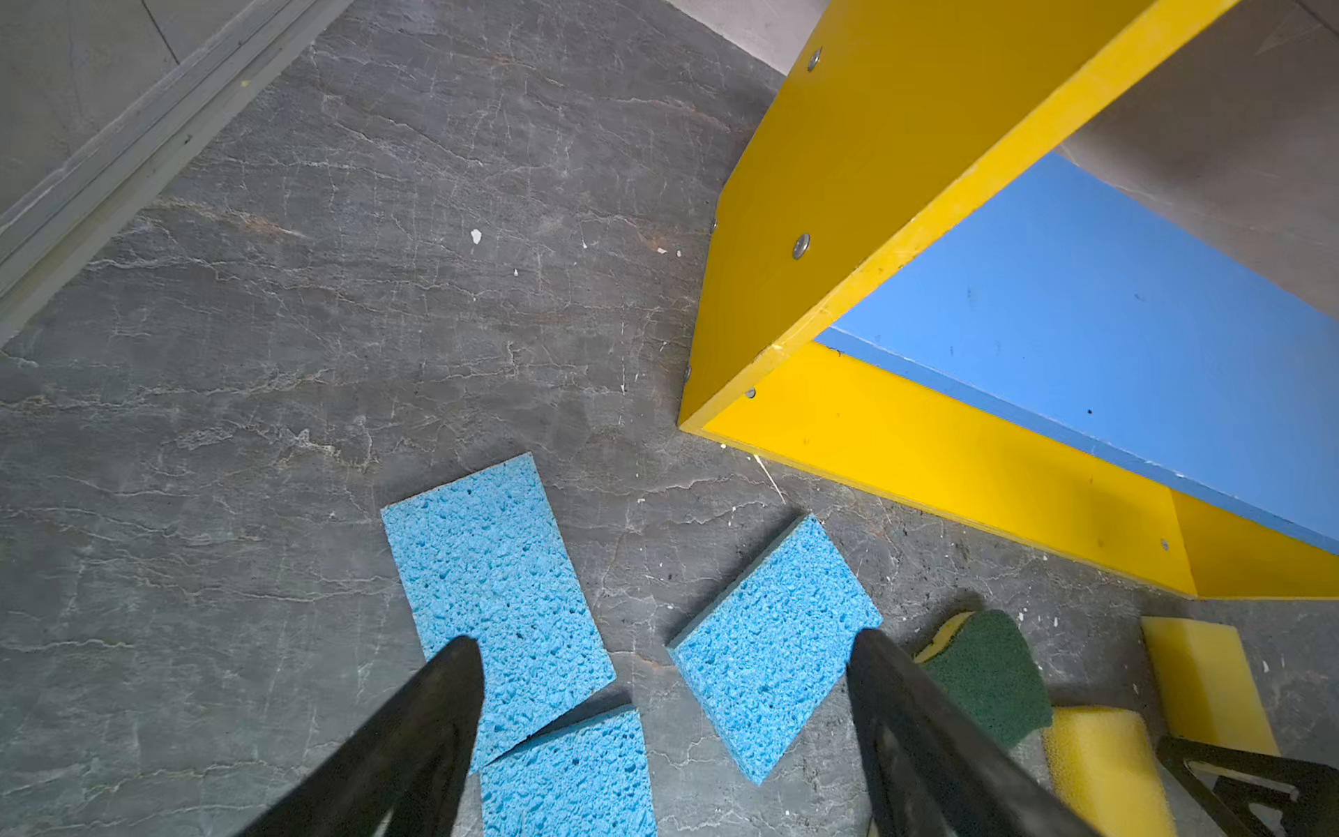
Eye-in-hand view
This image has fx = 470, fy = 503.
The pitted light-blue sponge at (x=760, y=655) — how wide is it in reality, in m?
approx. 0.080 m
Straight-line distance, the green-topped sponge at (x=978, y=664) to the pitted light-blue sponge at (x=760, y=655), in m?
approx. 0.154 m
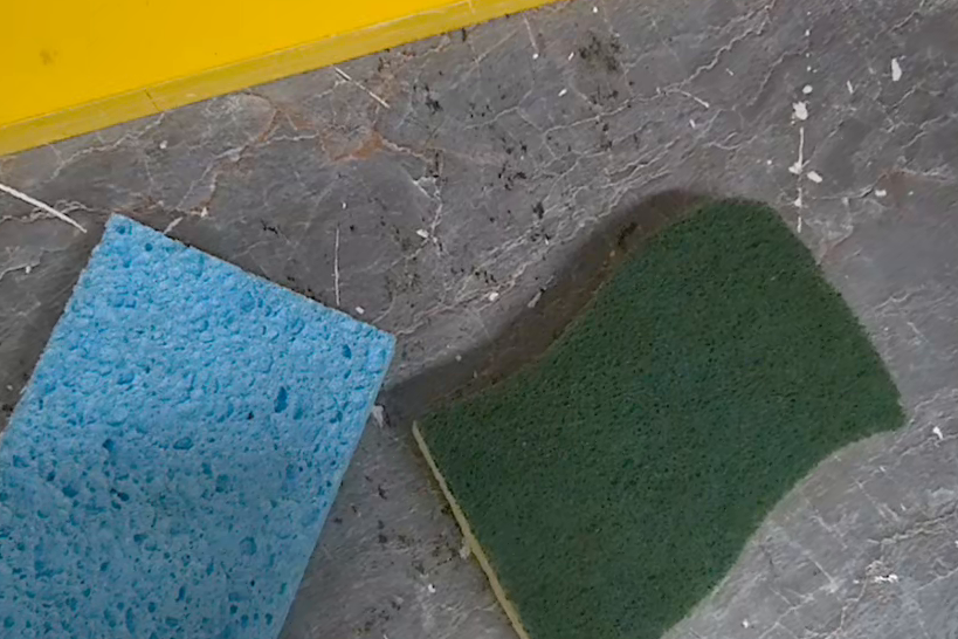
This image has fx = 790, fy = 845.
The dark green sponge at (x=618, y=465) — how wide is it in reality, in m?
approx. 0.064 m
Straight-line distance, the dark green sponge at (x=618, y=465) to the pitted light-blue sponge at (x=111, y=586), in m?
approx. 0.119 m
